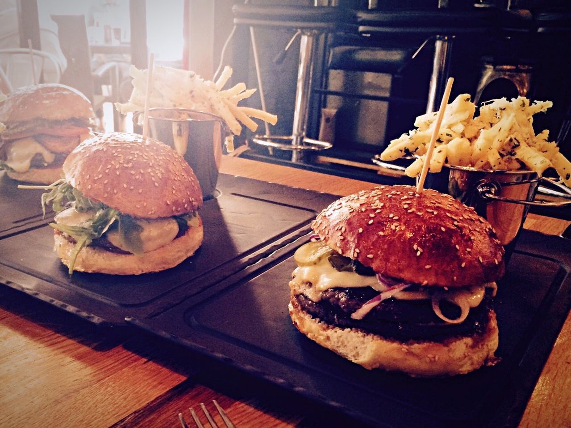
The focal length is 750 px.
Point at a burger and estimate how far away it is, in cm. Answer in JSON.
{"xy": [400, 283], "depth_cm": 39.5}
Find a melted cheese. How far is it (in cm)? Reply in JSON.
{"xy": [354, 279], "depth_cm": 40.7}
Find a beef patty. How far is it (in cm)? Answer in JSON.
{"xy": [395, 315], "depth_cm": 39.1}
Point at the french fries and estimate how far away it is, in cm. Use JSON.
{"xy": [195, 96], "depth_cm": 62.6}
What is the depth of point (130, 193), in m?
0.485
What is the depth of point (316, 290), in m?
0.415
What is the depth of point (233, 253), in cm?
51.5
